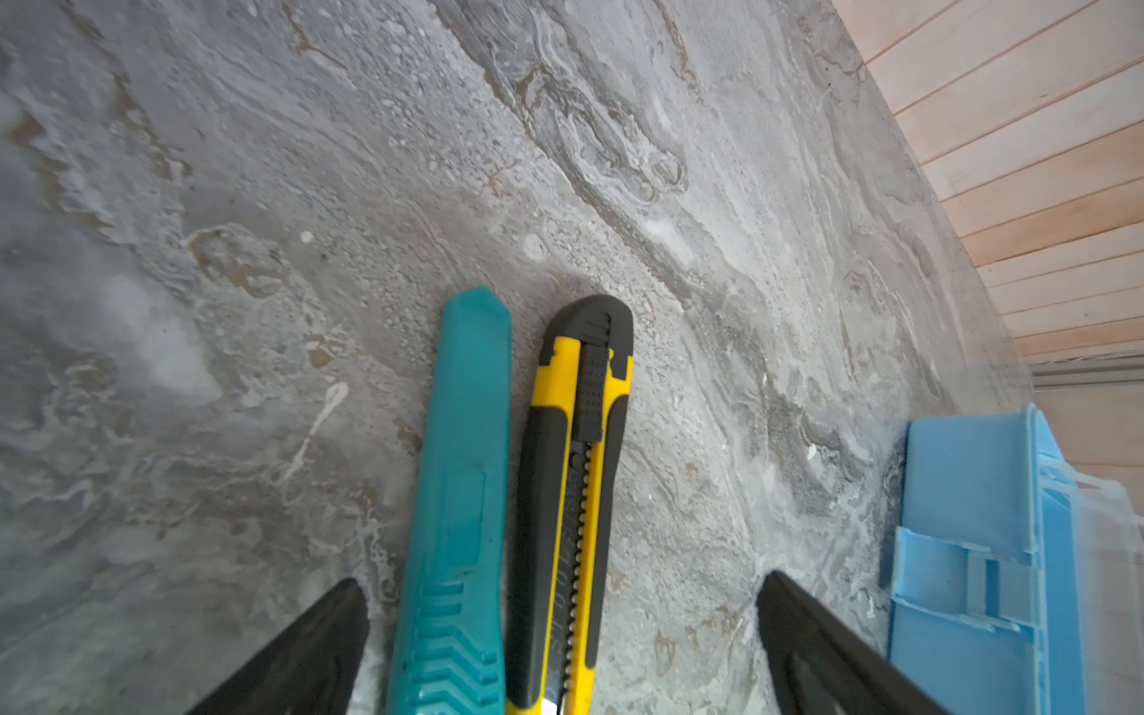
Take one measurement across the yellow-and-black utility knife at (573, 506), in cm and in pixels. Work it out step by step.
Actual size ≈ 3.5 cm
Edge pixels: (517, 500), (611, 511)
Size in the image = √((611 - 517)² + (511 - 500)²) = 95 px
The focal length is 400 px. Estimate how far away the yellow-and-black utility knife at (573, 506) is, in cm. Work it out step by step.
Distance from the camera = focal length · actual size / size in the image = 400 · 3.5 / 95 = 14.7 cm
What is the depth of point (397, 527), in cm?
12.3
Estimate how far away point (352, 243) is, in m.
0.12
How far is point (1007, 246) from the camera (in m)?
0.53
